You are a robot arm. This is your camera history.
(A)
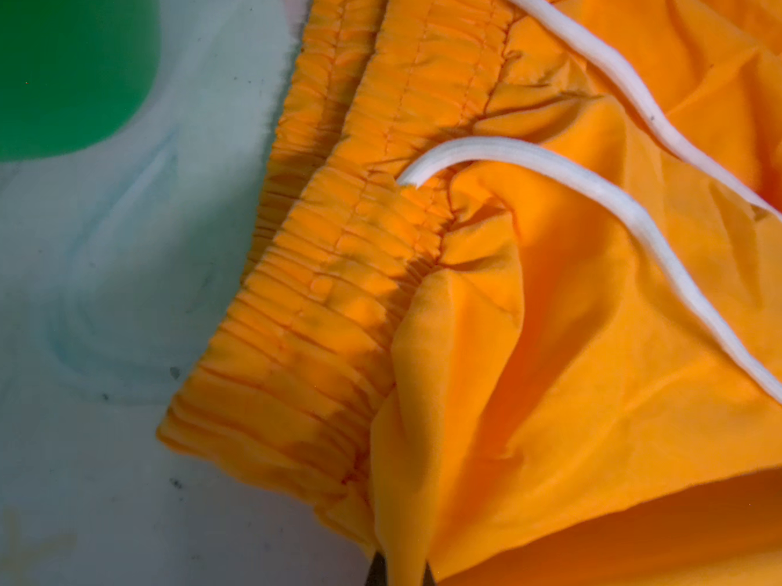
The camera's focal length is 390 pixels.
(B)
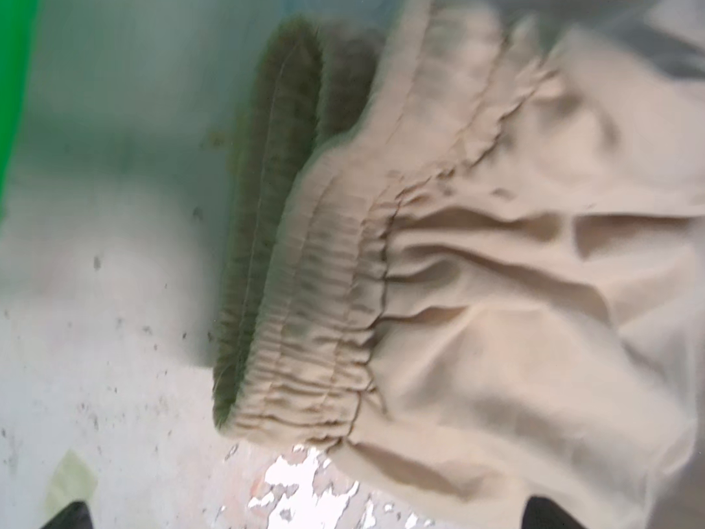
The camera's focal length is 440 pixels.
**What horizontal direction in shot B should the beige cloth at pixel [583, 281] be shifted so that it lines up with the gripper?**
Left.

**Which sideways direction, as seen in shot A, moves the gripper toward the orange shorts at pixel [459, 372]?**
Right.

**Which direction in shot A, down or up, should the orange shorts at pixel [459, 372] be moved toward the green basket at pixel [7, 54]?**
Up.

